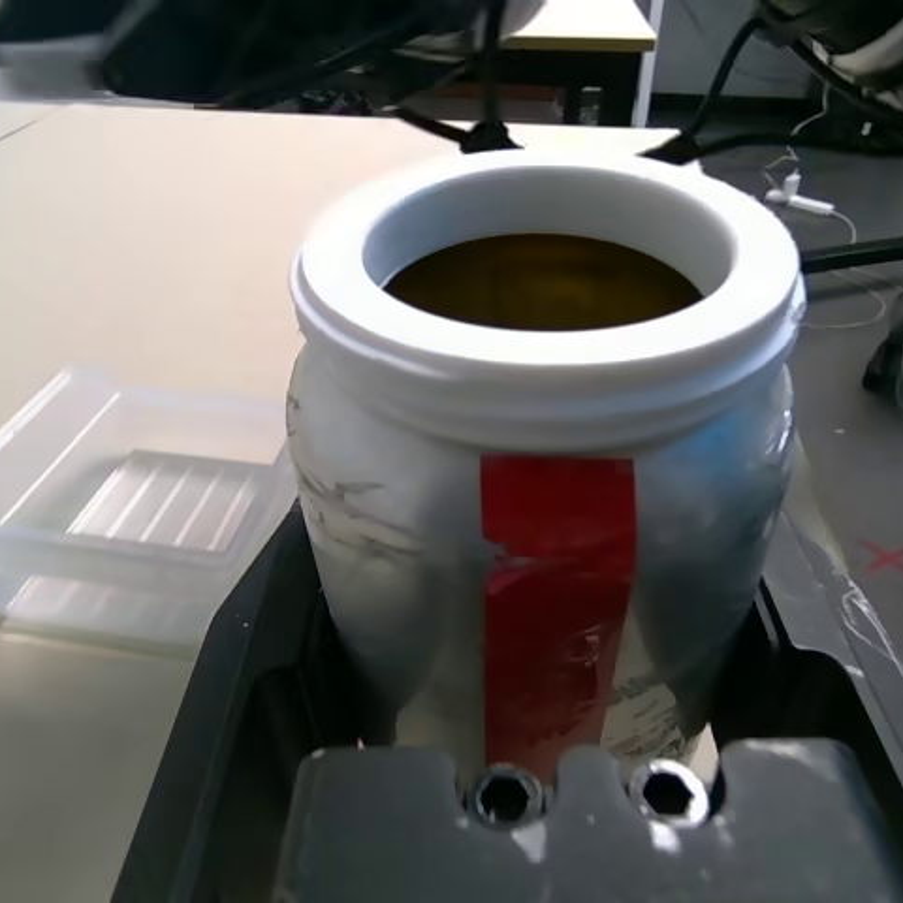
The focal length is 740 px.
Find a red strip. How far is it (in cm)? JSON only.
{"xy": [557, 586], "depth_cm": 7.2}
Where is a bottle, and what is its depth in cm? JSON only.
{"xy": [710, 508], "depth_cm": 7.4}
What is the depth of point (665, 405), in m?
0.067
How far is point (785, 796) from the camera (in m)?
0.067
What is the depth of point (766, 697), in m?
0.091
